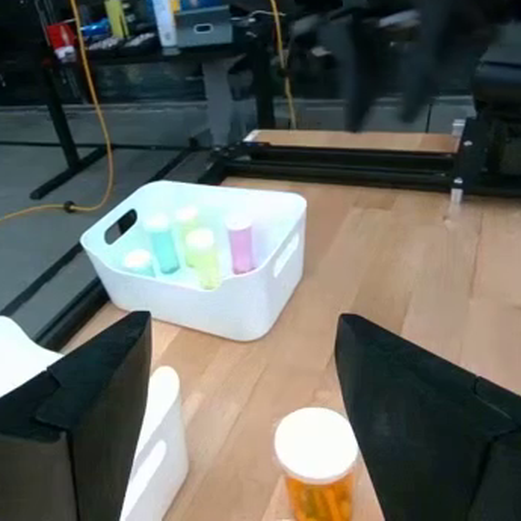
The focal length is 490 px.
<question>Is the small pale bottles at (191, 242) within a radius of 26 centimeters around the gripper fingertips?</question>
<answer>No.</answer>
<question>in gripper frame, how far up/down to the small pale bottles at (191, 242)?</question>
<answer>Down by 9.8 centimeters.</answer>
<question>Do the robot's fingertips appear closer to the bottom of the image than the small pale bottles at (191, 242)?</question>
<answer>Yes.</answer>
